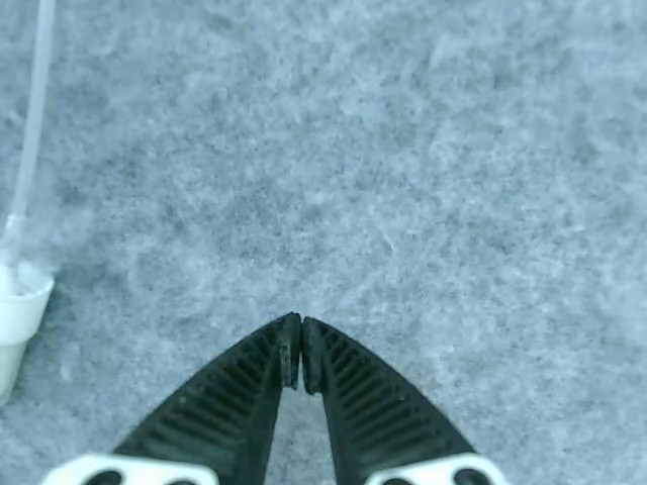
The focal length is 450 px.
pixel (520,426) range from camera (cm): 13.5
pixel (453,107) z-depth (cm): 11.8
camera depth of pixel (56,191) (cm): 12.8
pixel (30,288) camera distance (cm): 13.3
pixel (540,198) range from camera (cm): 12.1
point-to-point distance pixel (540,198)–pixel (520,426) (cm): 6.7
